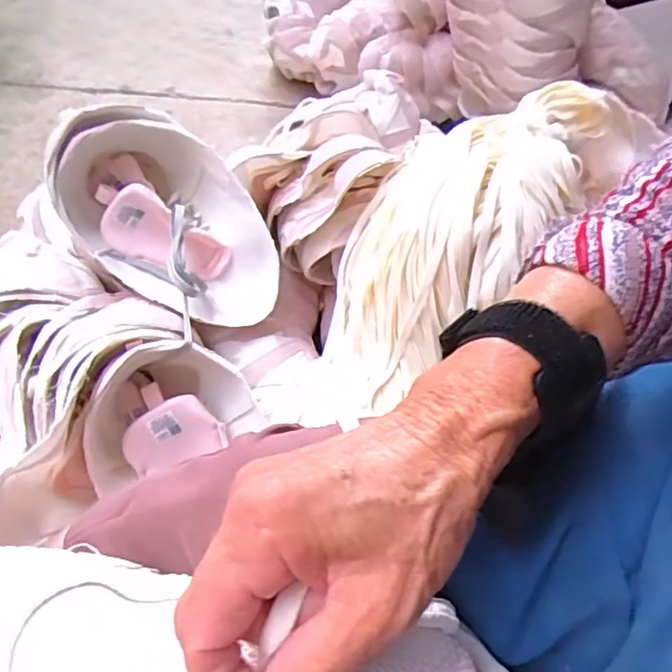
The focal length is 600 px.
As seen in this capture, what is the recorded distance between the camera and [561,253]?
0.238 meters

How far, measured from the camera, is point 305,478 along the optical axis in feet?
0.612

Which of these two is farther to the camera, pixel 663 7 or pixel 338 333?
pixel 663 7

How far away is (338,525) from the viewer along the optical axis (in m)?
0.179

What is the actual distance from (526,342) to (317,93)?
47.17 inches

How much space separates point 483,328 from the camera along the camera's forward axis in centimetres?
23.1

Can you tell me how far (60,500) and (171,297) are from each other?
0.707 feet

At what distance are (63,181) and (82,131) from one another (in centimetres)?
5.2

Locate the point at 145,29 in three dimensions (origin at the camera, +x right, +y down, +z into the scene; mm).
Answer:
(-480, -774, 1518)

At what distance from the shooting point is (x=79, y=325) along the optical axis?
0.597 metres

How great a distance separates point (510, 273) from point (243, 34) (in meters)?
1.258

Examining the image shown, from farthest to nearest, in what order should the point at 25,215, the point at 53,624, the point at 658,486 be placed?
the point at 25,215
the point at 658,486
the point at 53,624

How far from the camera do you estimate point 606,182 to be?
602 millimetres

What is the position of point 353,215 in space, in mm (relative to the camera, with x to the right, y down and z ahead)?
(18, -127, 629)

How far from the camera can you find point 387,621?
0.581ft

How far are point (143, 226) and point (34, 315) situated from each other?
0.154 m

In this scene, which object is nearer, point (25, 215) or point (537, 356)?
point (537, 356)

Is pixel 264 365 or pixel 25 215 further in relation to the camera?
pixel 25 215

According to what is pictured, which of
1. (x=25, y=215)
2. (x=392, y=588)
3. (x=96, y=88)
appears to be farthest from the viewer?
(x=96, y=88)

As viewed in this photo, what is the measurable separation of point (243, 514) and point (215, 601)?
26 mm

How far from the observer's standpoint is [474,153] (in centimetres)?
52.8

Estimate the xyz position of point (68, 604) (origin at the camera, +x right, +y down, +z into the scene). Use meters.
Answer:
(-0.094, 0.095, 0.213)

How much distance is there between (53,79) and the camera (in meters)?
1.341
